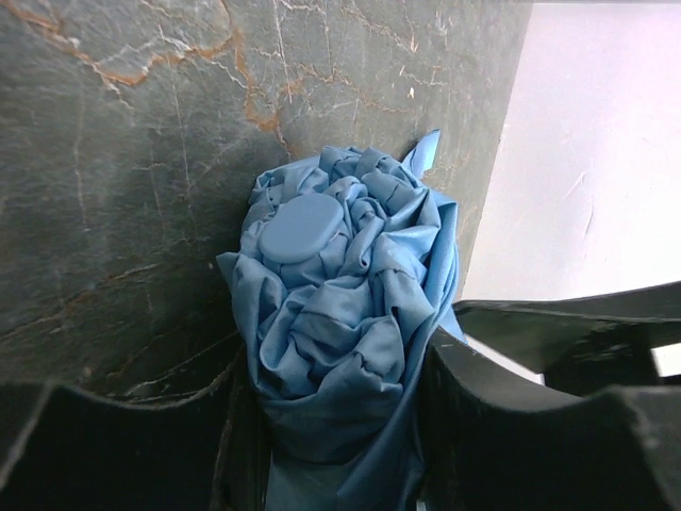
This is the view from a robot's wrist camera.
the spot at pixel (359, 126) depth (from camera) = 18cm
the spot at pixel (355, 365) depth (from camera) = 8cm
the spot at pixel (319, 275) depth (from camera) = 10cm
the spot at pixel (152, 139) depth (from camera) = 9cm
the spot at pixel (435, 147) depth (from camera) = 31cm
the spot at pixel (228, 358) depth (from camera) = 9cm
